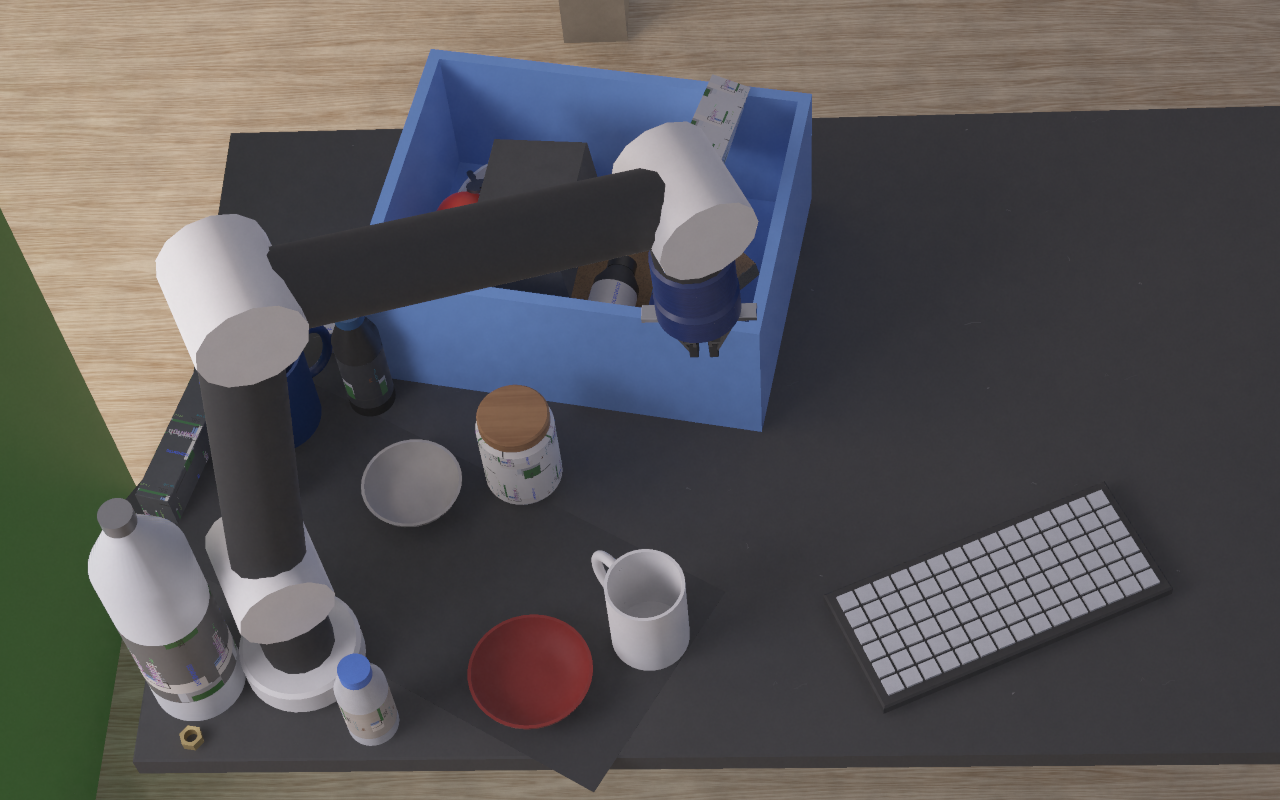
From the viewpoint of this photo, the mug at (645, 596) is 209cm away.
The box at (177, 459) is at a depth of 217cm.
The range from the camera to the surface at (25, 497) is 267cm.
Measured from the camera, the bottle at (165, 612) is 189cm away.
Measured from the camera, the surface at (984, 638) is 204cm away.
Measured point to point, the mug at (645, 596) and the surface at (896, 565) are 24cm apart.
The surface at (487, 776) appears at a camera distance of 291cm.
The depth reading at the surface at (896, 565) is 209cm.
